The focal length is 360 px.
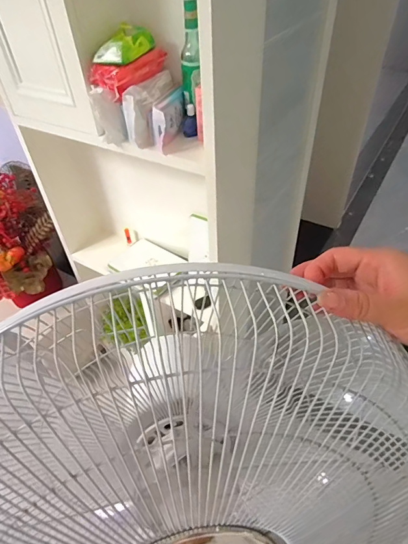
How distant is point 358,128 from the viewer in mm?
1905

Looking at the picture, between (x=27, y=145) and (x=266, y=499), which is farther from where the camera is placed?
(x=27, y=145)

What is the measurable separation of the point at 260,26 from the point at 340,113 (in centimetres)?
147.1

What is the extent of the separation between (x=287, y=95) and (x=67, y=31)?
0.492 m

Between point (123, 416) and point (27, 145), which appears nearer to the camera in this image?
point (123, 416)

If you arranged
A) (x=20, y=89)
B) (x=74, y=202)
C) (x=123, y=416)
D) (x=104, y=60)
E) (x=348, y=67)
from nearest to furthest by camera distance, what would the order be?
(x=123, y=416)
(x=104, y=60)
(x=20, y=89)
(x=74, y=202)
(x=348, y=67)

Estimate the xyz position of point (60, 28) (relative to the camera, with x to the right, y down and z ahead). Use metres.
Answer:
(-0.253, -0.428, 0.634)

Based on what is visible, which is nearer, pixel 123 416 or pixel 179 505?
pixel 179 505

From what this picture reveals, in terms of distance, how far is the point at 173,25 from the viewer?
2.291ft

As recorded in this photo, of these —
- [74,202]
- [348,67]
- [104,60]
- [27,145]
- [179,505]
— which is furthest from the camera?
[348,67]

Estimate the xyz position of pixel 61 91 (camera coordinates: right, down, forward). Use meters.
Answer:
(-0.288, -0.365, 0.730)

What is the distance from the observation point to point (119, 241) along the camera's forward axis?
122.8cm

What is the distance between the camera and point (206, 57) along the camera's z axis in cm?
51.9

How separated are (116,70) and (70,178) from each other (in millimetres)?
486

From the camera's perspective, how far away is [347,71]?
1.764 m

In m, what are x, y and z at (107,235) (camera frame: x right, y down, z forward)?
(-0.323, -0.123, 1.210)

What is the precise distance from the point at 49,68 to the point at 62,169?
13.14 inches

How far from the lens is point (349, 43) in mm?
1694

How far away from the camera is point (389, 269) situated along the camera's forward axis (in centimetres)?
24.3

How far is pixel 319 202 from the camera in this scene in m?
2.095

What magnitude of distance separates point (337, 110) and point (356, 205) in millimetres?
555

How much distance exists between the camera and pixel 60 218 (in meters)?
1.088

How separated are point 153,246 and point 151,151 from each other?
0.454 m
